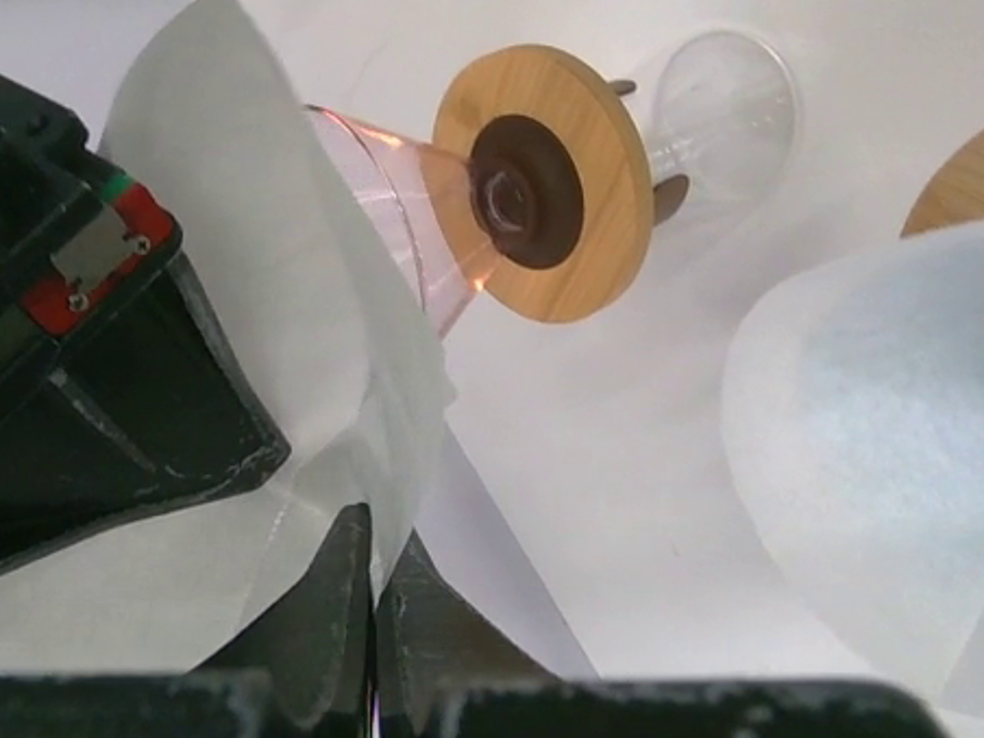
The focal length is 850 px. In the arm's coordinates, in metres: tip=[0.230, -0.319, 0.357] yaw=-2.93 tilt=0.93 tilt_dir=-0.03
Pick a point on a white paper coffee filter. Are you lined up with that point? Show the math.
White paper coffee filter: pixel (898, 388)
Going straight down, the gripper lands at: (932, 204)
Gap right in the picture ~ 0.031 m (measured in the arm's xy plane; from this camera angle, the point appears left of the landing spot)
Gap up in the picture ~ -0.018 m
Picture right, in the arm's axes = (cos(yaw), sin(yaw)) = (cos(-2.93), sin(-2.93)) = (-0.978, -0.210)
Picture up, in the arm's axes = (-sin(yaw), cos(yaw)) = (0.210, -0.978)
Move = gap right * picture right + gap up * picture up = 0.031 * (-0.978, -0.210) + (-0.018) * (0.210, -0.978) = (-0.034, 0.011) m
New position = tip + move = (0.230, -0.319) + (-0.034, 0.011) = (0.196, -0.308) m
Length of the move = sqrt((-0.034)**2 + 0.011**2) = 0.036 m
Lined up (within 0.02 m)? 0.036 >= 0.02, so no
